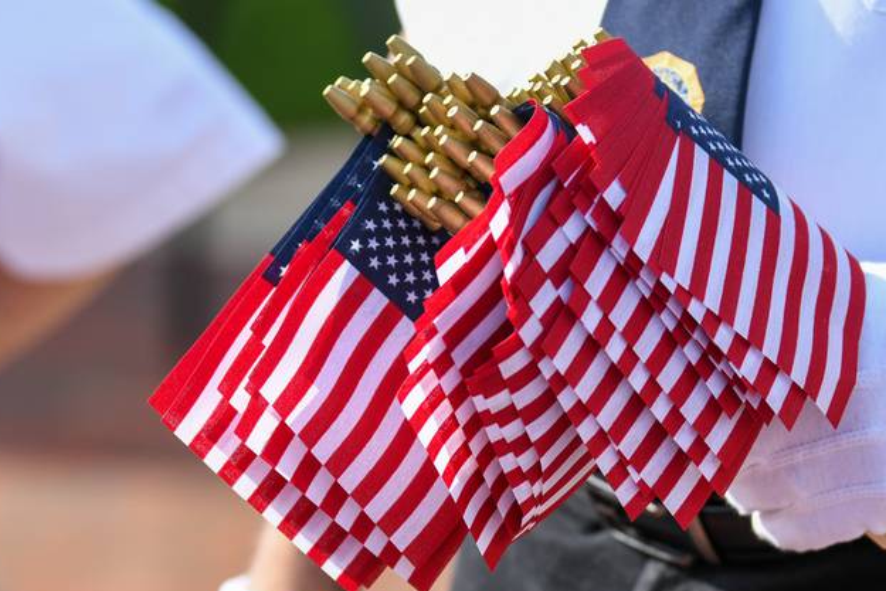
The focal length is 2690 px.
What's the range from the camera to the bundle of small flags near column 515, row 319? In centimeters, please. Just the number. 101.9
